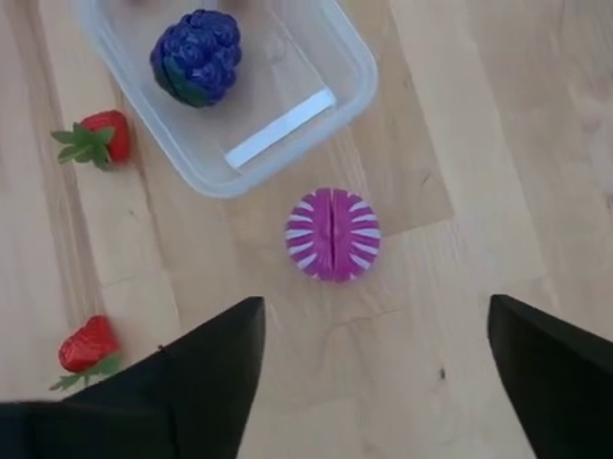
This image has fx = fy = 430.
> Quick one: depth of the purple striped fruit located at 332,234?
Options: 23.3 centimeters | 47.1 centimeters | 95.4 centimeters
23.3 centimeters
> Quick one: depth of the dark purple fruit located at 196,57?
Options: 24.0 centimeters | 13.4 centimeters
24.0 centimeters
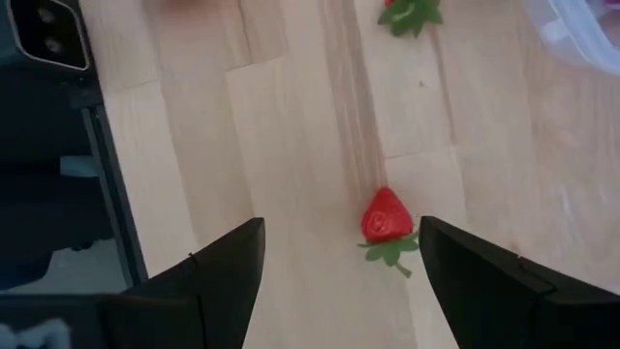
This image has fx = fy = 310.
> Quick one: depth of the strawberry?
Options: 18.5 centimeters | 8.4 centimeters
18.5 centimeters
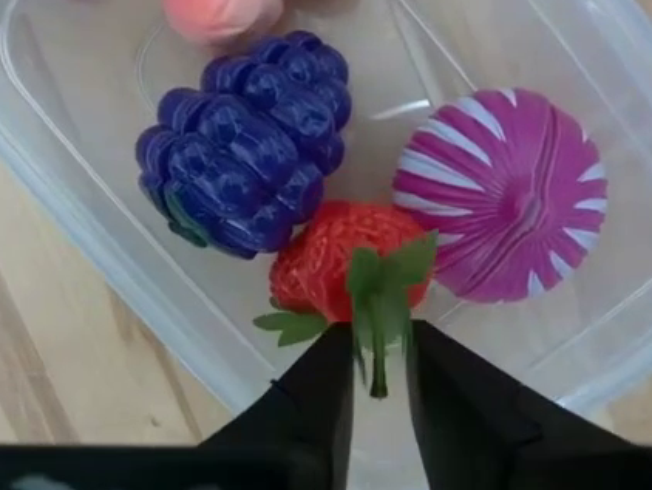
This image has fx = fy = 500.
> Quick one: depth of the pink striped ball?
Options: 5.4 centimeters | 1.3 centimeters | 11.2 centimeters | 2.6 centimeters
11.2 centimeters
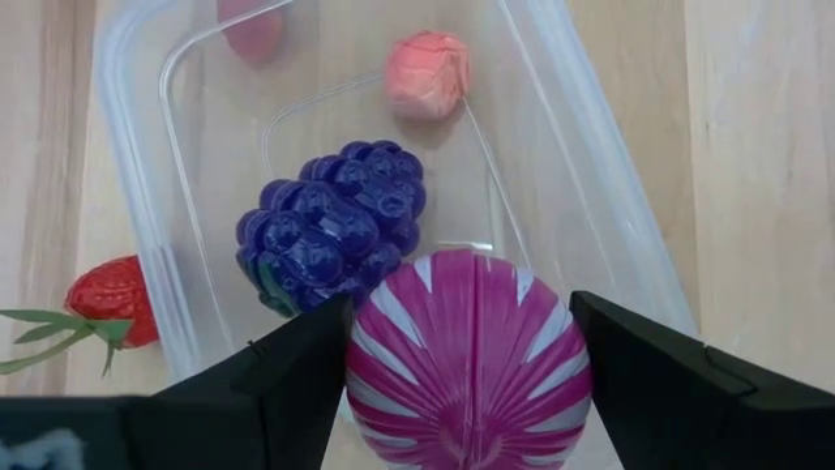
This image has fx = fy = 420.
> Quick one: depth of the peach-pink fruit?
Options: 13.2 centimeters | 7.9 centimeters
13.2 centimeters
